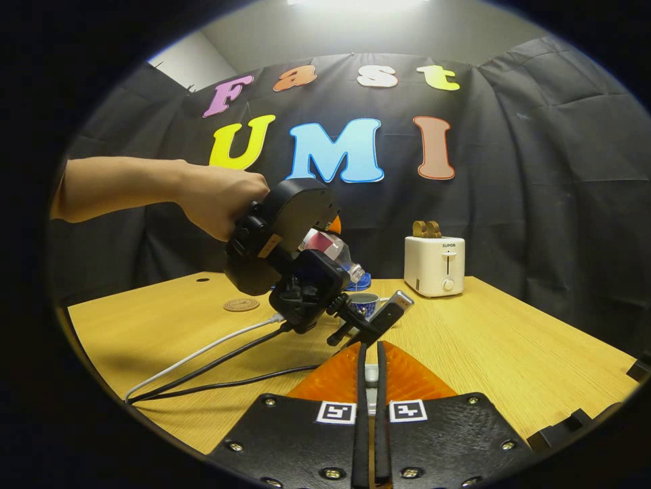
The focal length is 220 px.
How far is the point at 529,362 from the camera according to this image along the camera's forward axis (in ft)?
0.451

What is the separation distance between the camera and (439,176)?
2.175 feet

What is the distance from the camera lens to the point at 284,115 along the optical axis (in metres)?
0.758

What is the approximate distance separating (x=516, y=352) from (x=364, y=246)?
1.941 feet

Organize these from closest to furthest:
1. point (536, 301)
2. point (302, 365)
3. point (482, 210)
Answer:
point (302, 365) → point (536, 301) → point (482, 210)

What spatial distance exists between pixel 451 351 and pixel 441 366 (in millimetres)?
44

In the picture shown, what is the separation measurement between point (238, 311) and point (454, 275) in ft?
1.712

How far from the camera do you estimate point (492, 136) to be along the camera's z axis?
22.20 inches

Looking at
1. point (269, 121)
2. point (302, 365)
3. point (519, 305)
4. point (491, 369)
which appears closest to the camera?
point (491, 369)

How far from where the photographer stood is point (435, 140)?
653mm

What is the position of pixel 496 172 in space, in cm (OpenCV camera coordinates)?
(61.0, -31.7, 57.2)

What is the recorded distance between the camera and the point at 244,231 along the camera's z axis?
167mm

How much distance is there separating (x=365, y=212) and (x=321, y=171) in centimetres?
23.0

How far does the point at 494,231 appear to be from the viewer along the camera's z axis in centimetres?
59.2

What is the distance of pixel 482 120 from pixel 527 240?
597 mm

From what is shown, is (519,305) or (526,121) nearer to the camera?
(519,305)

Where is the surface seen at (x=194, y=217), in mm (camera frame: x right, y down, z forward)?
(-124, -28, 175)

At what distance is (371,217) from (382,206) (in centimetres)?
5.6

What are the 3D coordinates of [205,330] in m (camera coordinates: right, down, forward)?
(-0.238, 0.177, 0.338)

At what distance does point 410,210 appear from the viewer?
2.266 feet

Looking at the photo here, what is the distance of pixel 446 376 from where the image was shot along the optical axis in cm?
17.6

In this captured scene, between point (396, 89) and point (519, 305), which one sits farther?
point (396, 89)

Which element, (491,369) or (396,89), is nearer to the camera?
(491,369)
